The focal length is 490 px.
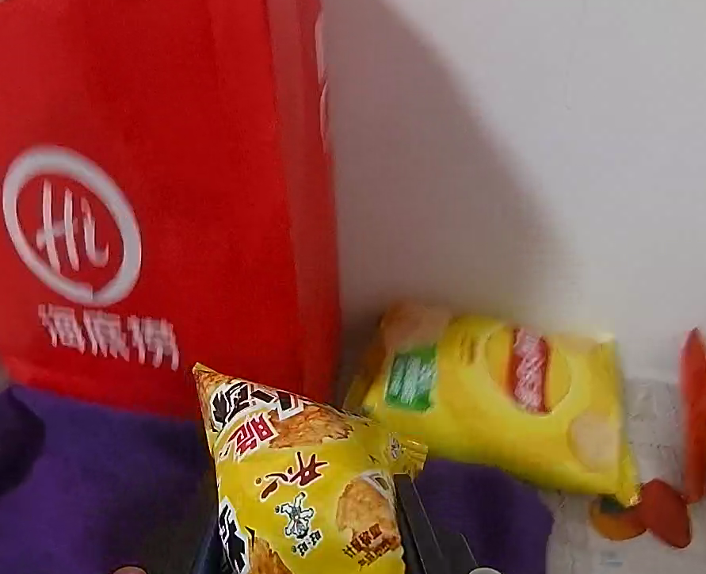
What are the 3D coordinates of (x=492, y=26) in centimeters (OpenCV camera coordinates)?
(7.5, -13.9, 22.4)

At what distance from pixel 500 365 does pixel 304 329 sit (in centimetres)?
12.9

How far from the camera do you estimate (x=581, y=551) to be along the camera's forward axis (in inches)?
8.86

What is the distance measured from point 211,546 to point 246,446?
23 mm

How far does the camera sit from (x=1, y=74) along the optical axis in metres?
0.150

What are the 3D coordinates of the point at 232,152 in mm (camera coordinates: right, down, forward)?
(-41, -48, 162)

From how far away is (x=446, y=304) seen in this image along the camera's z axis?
0.327 meters

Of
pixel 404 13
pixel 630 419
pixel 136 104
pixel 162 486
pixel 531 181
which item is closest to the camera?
pixel 136 104

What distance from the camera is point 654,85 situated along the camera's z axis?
0.732 ft

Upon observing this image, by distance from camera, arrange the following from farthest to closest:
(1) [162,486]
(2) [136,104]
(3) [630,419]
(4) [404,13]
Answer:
(3) [630,419] → (1) [162,486] → (4) [404,13] → (2) [136,104]

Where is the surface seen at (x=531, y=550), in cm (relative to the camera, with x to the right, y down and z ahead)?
(8.9, 12.1, 19.8)

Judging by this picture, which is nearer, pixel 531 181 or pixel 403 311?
pixel 531 181

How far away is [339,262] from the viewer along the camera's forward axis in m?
0.321

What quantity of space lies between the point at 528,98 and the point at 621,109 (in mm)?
57

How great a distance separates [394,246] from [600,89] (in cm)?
16.2

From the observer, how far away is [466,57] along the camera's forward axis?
9.32 inches

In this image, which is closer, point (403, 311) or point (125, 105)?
point (125, 105)

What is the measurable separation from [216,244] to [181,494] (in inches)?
5.86

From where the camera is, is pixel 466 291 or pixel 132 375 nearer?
pixel 132 375

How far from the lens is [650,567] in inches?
8.34

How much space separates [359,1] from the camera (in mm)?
225

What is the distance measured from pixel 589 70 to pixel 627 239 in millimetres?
112

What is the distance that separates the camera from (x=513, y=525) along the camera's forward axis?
209 millimetres
